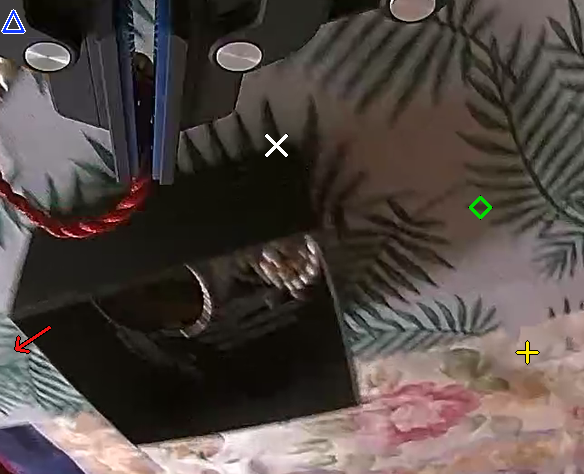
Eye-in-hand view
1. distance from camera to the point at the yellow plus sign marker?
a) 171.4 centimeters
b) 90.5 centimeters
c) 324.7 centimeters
b
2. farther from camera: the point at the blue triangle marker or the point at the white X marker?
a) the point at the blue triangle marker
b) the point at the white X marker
b
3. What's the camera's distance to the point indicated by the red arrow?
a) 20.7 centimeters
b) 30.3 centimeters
b
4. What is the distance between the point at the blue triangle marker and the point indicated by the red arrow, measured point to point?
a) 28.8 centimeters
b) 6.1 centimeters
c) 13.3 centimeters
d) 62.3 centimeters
a
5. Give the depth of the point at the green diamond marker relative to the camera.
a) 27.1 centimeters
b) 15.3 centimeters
a
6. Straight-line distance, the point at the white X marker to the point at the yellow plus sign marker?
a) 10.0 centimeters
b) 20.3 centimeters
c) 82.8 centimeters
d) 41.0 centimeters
c
